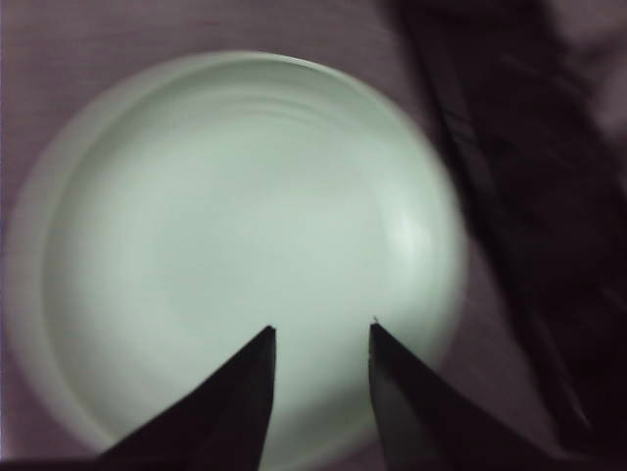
Input: Could you work out how far sideways the hand needs to shift to line up with the pale green plate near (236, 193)? In millimetres, please. Roughly is fine. Leave out the unit. Count right as positive.
Output: -47
Input: Would the gripper still be short of the pale green plate after advancing 60 mm in the direction it points? (Y/N)
Output: Y
